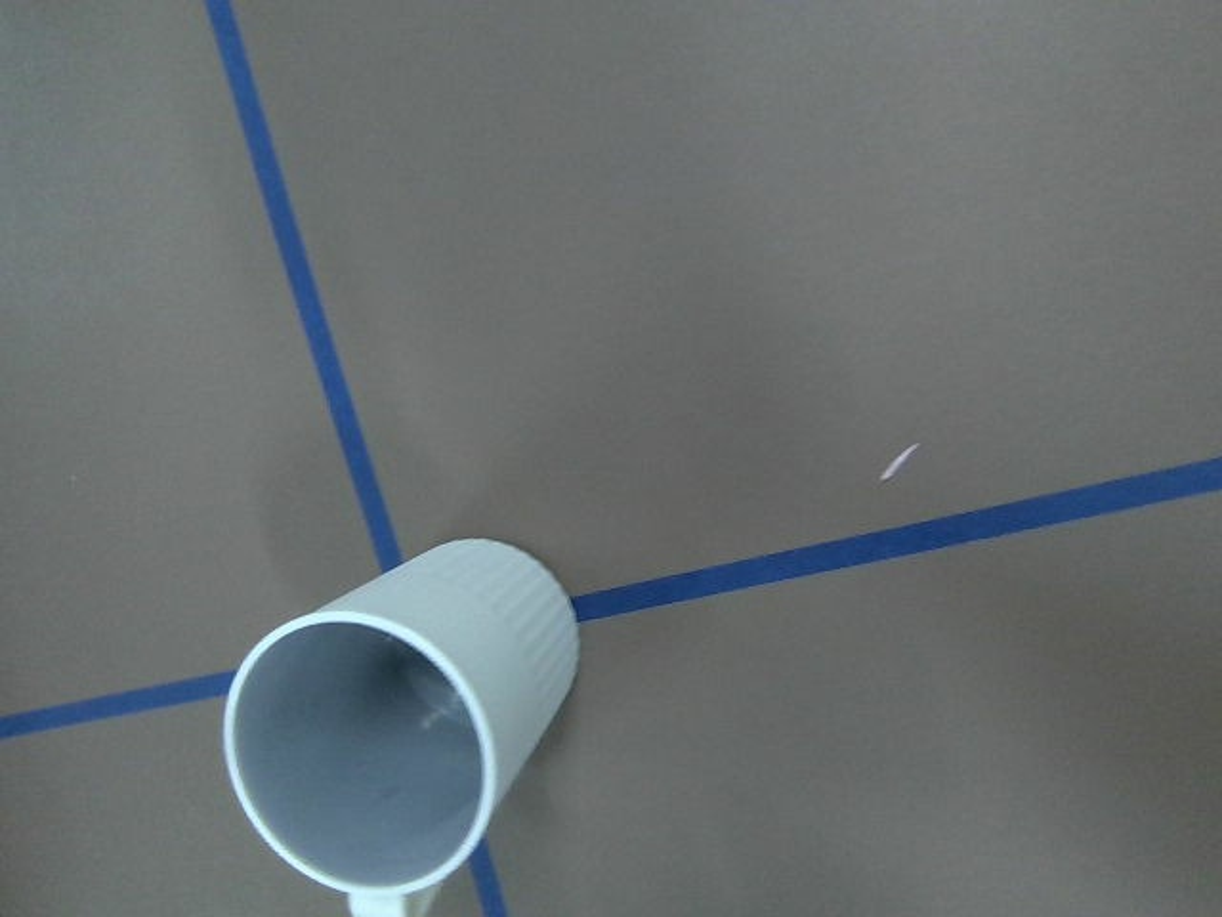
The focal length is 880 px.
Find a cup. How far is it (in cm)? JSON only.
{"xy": [388, 711], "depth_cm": 30.9}
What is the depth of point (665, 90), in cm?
29.0
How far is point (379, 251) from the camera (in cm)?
32.1
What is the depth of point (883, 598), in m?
0.299
